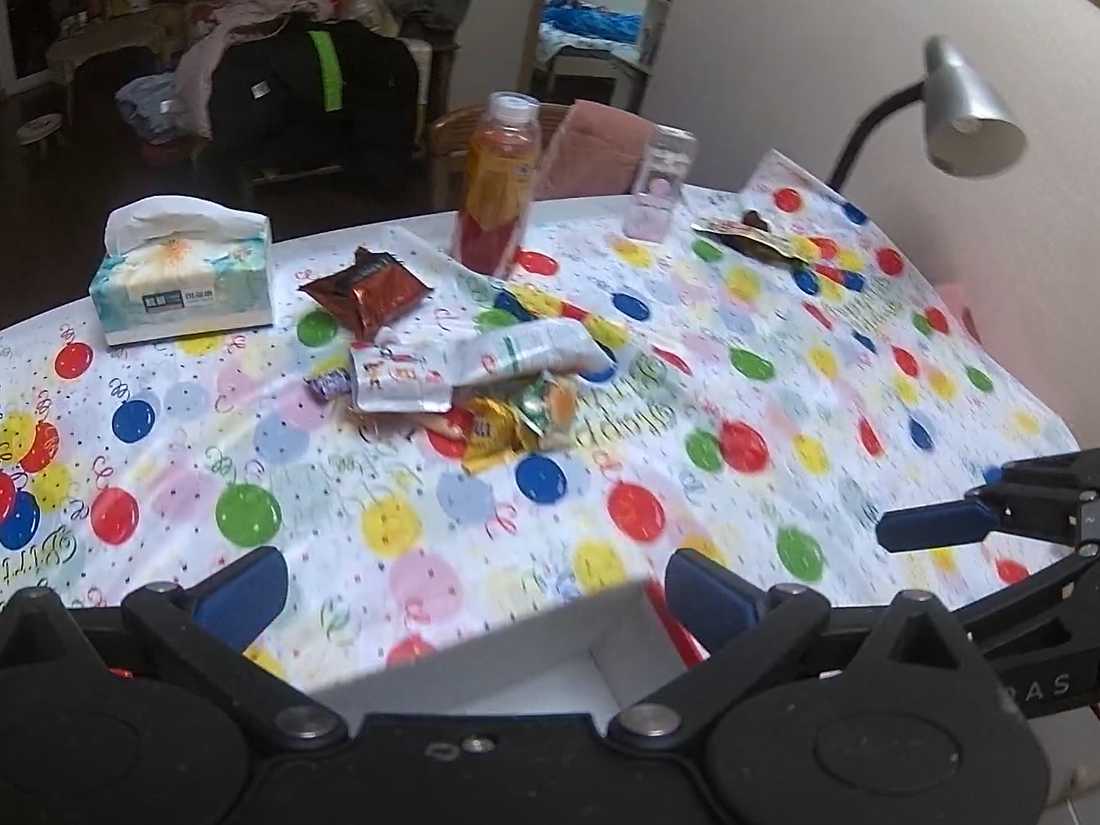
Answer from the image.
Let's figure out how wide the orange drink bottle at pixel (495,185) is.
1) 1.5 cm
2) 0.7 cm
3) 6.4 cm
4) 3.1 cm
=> 3
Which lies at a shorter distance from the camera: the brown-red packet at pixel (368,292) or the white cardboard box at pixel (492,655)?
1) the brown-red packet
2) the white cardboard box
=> 2
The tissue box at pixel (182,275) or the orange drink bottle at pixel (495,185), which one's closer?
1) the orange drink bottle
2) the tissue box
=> 2
